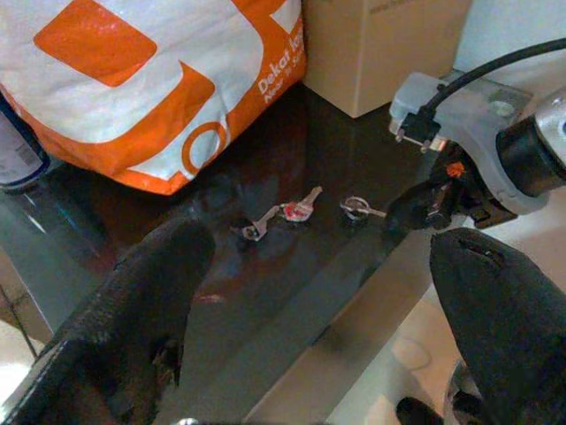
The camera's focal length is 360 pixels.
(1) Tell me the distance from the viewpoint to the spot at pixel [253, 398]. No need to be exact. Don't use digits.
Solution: Ten inches
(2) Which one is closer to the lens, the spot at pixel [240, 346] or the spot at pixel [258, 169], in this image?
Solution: The spot at pixel [240, 346]
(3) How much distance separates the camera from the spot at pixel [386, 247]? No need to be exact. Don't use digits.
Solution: Thirteen inches
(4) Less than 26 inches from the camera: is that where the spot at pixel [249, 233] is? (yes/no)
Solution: Yes
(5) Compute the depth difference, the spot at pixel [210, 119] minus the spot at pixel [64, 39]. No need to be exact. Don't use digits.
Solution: Four inches
